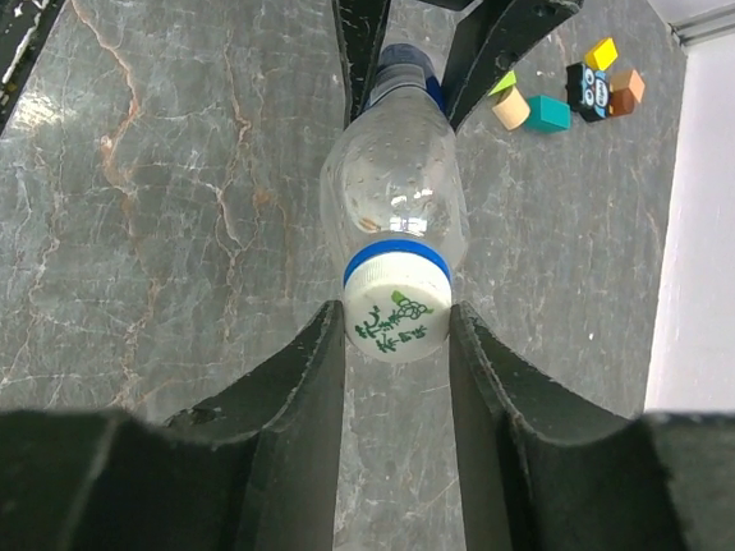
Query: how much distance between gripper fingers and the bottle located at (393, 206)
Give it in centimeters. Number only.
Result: 4.0
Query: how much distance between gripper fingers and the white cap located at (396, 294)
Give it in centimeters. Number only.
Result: 0.5
